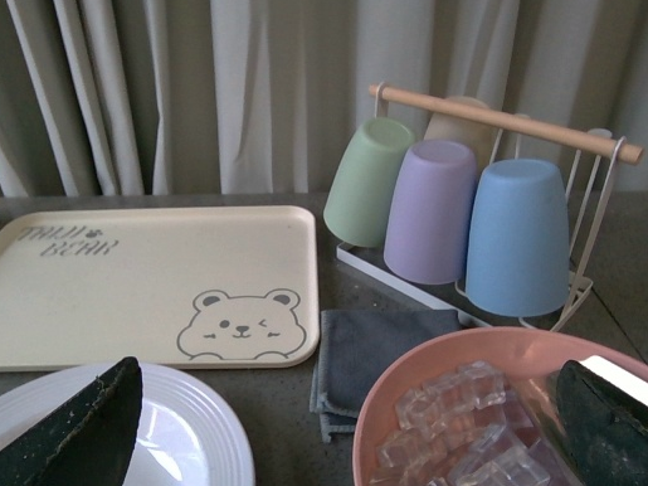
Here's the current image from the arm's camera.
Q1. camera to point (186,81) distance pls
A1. 24.5 in

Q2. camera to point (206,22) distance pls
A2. 23.1 in

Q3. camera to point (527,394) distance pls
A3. 12.3 in

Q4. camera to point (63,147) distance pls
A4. 25.4 in

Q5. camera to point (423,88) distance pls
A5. 23.5 in

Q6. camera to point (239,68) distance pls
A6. 22.9 in

